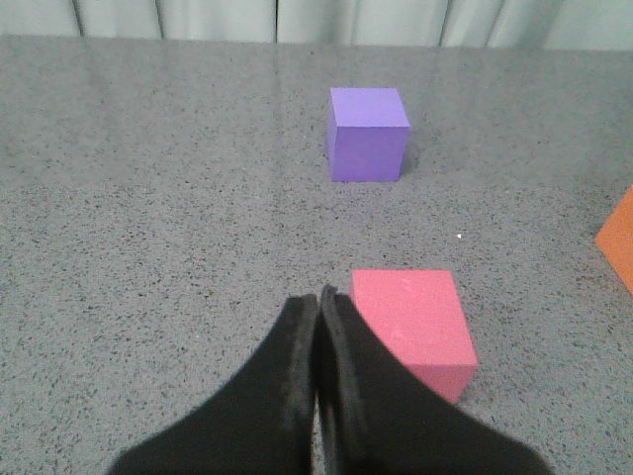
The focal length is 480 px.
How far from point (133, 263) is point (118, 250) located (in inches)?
0.71

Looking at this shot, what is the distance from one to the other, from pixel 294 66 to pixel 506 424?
0.442m

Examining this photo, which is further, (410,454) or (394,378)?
(394,378)

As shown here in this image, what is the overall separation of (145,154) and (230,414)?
16.25 inches

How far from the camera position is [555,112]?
1.757ft

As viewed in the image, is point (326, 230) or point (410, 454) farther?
point (326, 230)

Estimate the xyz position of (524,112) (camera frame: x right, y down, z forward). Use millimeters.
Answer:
(226, -113, 533)

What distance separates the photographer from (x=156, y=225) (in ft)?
1.261

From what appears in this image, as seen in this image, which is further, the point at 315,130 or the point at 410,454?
the point at 315,130

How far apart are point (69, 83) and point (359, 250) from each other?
376 mm

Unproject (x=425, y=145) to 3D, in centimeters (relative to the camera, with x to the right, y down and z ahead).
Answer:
(10.7, -6.9, 47.9)

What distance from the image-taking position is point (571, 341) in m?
0.329

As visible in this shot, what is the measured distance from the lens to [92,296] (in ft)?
1.097

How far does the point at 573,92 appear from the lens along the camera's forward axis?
1.861ft

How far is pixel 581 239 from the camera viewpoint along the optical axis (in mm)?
397

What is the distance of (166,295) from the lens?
13.31 inches

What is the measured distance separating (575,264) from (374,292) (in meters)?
0.196

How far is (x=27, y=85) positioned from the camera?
519 mm

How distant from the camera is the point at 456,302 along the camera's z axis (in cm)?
27.3

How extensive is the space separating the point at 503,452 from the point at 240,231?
13.20 inches

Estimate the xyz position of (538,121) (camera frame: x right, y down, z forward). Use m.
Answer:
(0.236, -0.101, 0.521)

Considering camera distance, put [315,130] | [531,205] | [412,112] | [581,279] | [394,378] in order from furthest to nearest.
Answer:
[412,112]
[315,130]
[531,205]
[581,279]
[394,378]

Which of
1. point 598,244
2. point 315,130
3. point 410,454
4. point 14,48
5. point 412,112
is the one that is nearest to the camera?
point 410,454
